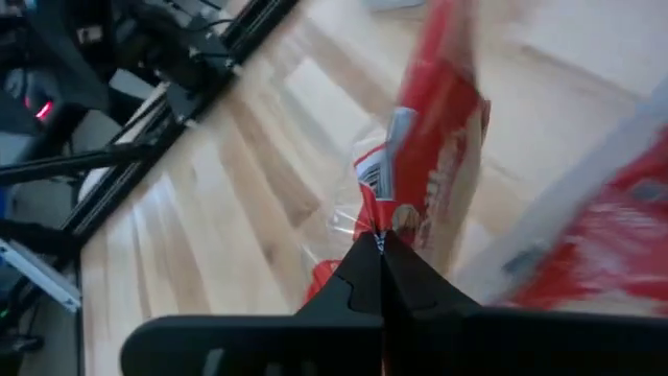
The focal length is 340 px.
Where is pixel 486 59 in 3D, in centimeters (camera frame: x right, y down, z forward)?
(14.1, -12.2, 31.2)

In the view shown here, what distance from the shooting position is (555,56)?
274mm

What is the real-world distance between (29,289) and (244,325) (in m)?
0.75

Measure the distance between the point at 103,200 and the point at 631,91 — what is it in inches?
28.15

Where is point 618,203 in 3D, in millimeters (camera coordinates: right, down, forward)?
(152, 7, 178)

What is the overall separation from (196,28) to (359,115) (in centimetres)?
28.9

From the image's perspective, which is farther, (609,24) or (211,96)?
(211,96)

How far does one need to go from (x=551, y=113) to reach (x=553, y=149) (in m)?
0.03

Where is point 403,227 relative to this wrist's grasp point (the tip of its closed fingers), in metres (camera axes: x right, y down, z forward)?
(0.013, -0.005, 0.007)

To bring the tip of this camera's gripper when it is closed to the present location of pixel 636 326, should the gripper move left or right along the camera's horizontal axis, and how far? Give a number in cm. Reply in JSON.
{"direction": "right", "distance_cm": 2.0}

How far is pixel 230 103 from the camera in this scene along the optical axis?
55.0 cm

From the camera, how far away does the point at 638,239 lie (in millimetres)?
167

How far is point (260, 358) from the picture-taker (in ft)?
0.11

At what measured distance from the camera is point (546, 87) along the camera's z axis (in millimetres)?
267

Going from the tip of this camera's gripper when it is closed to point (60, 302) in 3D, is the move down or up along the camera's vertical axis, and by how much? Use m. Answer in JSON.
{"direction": "down", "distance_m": 0.170}

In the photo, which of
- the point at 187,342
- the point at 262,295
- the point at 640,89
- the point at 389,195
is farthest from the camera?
the point at 262,295

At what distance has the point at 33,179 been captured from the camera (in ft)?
1.68

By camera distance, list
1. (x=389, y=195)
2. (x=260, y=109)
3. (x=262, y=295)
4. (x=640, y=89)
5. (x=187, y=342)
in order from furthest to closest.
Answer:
(x=260, y=109) → (x=262, y=295) → (x=640, y=89) → (x=389, y=195) → (x=187, y=342)

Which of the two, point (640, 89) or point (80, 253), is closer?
point (640, 89)

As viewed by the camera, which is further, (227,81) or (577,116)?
(227,81)

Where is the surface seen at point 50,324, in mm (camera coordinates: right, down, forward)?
(-464, 219, 539)

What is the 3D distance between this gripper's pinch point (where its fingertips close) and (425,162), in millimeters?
38

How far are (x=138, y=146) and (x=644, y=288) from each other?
2.120ft

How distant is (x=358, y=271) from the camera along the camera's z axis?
76mm

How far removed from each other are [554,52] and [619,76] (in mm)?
55

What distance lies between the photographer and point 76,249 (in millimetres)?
575

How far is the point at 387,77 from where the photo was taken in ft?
1.27
